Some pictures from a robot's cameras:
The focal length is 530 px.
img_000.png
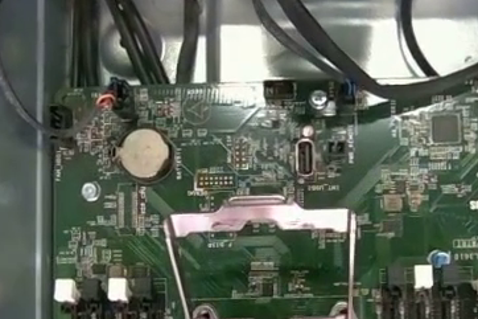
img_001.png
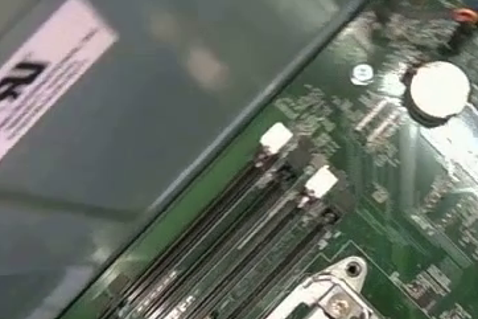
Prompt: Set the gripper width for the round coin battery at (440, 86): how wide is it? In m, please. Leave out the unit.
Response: 0.02

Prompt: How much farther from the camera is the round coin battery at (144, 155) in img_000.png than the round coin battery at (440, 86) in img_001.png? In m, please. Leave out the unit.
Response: 0.03

